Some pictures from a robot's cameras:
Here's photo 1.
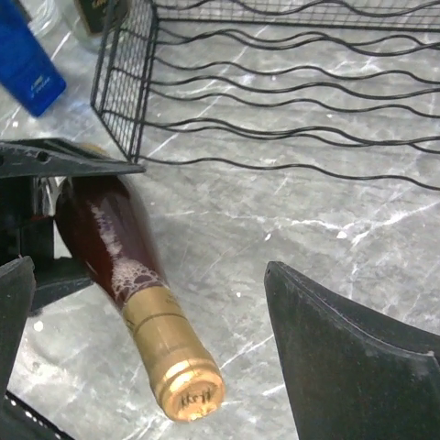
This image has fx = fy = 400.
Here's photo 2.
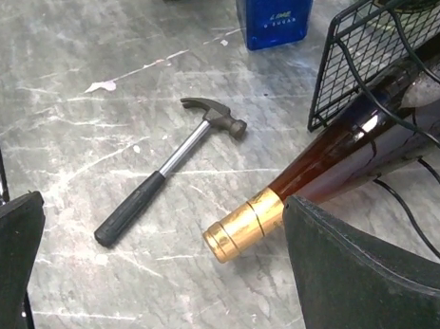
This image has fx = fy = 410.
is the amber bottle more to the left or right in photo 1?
left
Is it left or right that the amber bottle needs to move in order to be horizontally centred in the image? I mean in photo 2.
left
